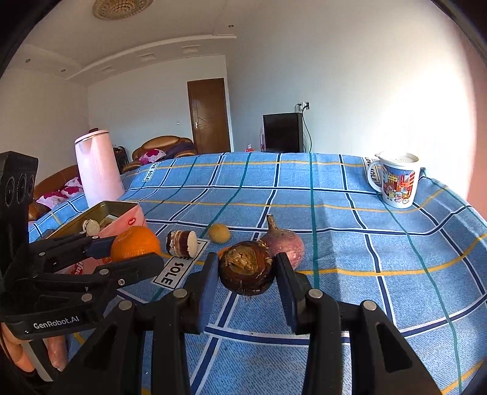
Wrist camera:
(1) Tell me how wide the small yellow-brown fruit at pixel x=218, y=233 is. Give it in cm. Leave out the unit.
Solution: 2.9
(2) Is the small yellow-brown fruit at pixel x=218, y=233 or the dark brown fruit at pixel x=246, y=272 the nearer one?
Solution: dark brown fruit
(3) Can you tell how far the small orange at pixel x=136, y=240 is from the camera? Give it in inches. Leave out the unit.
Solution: 4.9
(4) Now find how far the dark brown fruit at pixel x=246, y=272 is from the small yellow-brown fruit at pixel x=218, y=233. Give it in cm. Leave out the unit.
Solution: 13.8
